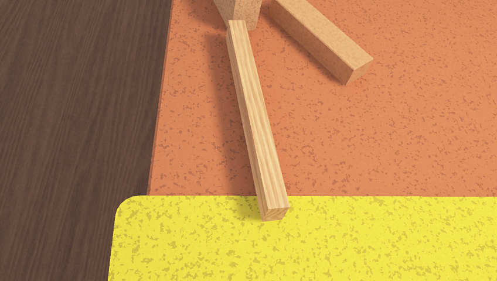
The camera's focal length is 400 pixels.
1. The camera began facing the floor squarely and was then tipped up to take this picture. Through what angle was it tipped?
35 deg
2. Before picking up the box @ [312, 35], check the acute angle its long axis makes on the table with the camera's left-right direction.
51 deg
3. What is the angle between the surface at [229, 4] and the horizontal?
90 deg
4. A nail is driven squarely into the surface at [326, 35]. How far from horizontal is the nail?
90 deg
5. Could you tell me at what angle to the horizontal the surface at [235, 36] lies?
0 deg
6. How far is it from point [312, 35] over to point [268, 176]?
15 cm
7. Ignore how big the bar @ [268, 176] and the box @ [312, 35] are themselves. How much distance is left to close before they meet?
4 cm
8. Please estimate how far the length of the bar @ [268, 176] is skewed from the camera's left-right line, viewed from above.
80 deg
